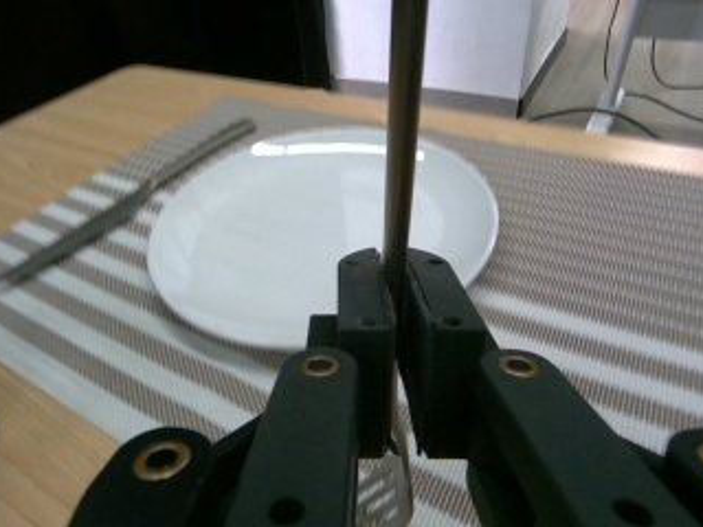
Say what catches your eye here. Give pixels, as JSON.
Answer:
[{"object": "fork", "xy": [400, 132]}]

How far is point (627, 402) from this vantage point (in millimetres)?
194

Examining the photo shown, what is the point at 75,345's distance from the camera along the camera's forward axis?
0.805 ft

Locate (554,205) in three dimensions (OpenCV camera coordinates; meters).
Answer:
(0.125, -0.036, 0.293)

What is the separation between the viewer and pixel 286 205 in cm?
31.2

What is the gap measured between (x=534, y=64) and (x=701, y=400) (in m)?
1.760

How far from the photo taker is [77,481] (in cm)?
19.1

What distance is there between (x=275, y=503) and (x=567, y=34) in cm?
262.6

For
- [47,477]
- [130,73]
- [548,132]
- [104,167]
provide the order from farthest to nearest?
[130,73] > [104,167] > [548,132] > [47,477]

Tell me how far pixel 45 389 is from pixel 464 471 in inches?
7.71

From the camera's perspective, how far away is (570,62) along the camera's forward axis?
1.967m

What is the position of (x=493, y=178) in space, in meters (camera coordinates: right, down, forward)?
(0.095, -0.057, 0.321)

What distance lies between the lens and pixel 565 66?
6.391 ft

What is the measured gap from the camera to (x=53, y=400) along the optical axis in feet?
0.725

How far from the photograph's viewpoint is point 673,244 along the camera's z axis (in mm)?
258

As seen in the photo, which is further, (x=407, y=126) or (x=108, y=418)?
(x=108, y=418)

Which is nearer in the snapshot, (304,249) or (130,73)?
(304,249)

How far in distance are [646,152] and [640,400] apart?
20.6 cm
